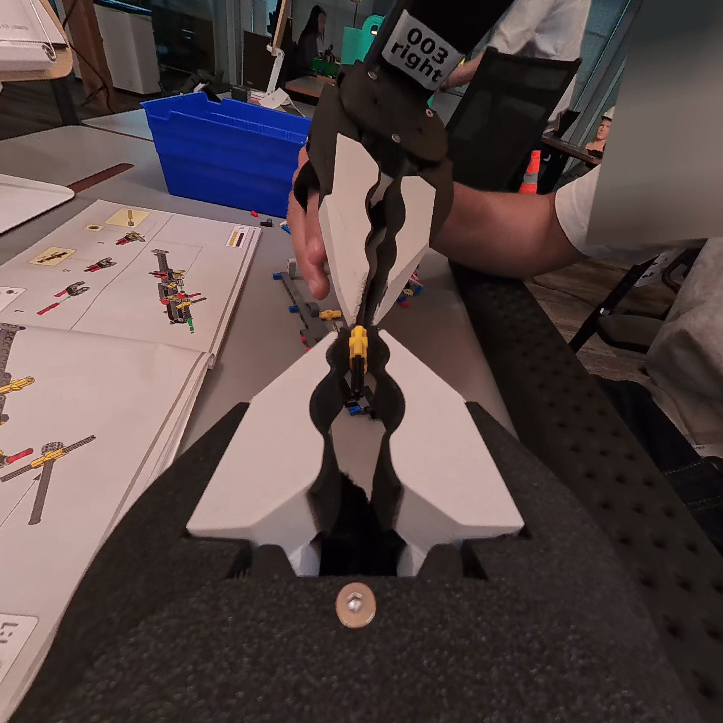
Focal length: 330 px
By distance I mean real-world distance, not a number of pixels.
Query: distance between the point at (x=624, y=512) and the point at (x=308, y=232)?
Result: 26.0 cm.
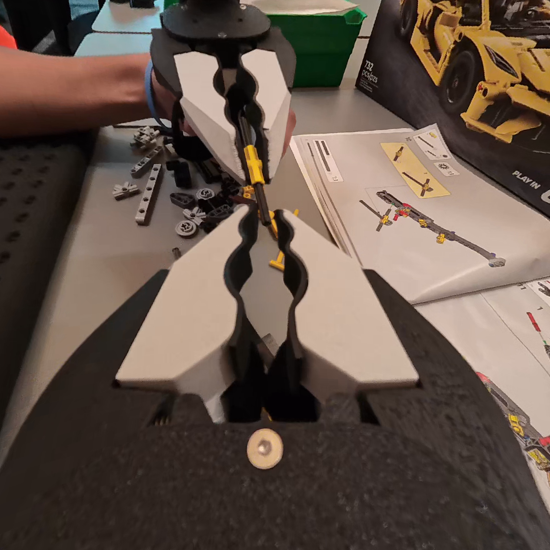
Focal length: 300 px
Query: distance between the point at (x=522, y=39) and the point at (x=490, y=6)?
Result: 5.1 cm.
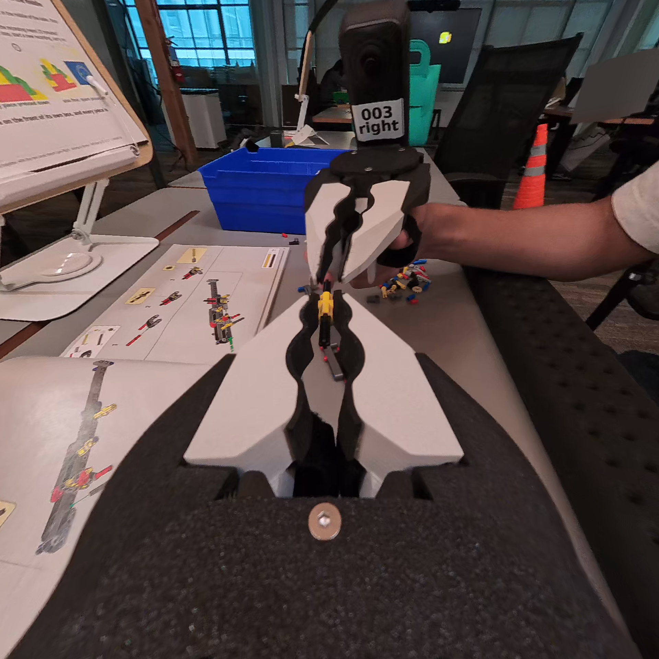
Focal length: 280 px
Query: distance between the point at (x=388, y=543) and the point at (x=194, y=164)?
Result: 473.6 cm.
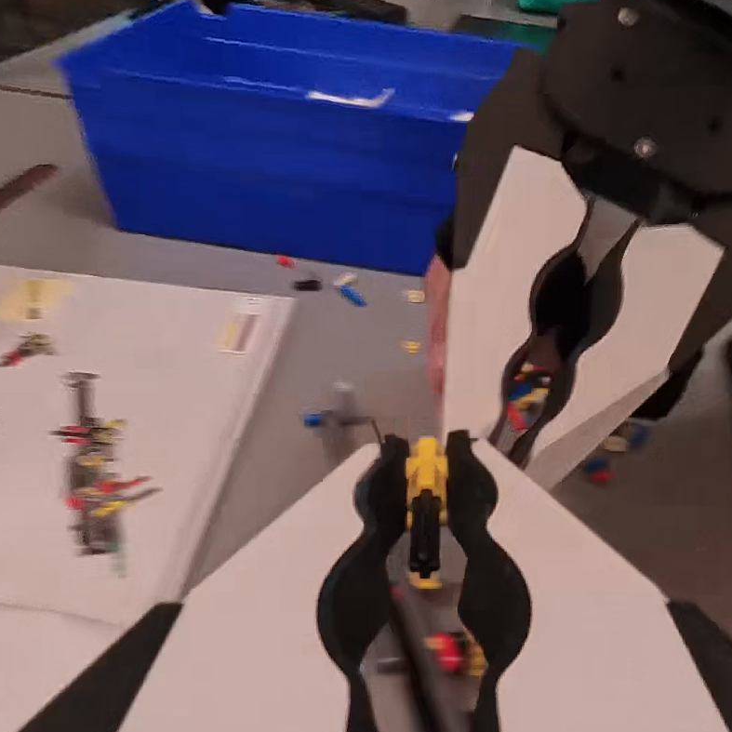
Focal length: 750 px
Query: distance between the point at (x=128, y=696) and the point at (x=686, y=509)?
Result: 32.0 cm.
